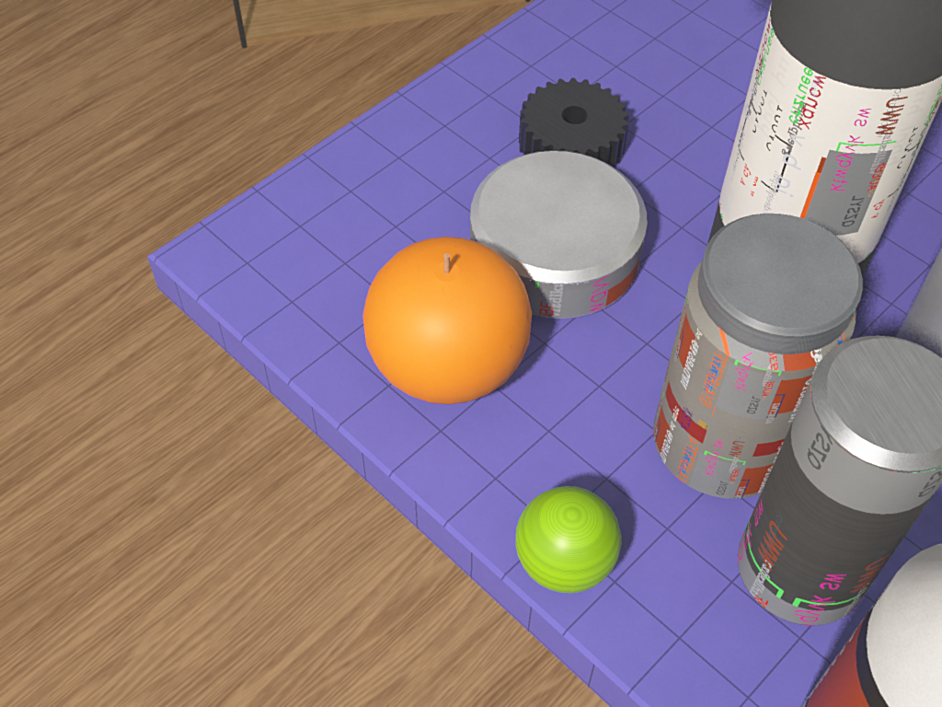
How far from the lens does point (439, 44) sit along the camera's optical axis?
2106 mm

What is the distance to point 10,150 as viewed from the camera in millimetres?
1944

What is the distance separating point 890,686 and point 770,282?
14.6cm

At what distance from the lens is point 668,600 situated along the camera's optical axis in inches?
19.04

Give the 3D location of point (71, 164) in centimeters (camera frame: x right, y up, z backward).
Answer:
(-65.7, 31.1, -192.7)

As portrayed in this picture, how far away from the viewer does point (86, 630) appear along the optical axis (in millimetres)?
1466

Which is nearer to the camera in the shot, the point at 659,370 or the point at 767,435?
the point at 767,435

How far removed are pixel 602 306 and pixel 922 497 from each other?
20.6 cm

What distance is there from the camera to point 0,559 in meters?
1.520

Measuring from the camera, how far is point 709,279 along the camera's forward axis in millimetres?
425

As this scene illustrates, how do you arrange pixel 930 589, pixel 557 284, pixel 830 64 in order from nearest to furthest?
pixel 930 589 < pixel 830 64 < pixel 557 284

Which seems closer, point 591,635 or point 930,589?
point 930,589

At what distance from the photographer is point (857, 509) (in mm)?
395

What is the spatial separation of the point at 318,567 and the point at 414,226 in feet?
3.258

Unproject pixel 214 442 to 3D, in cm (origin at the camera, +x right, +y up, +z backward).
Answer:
(-35.5, -12.3, -162.4)

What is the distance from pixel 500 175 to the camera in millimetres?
574

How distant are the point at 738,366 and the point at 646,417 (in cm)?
10.9
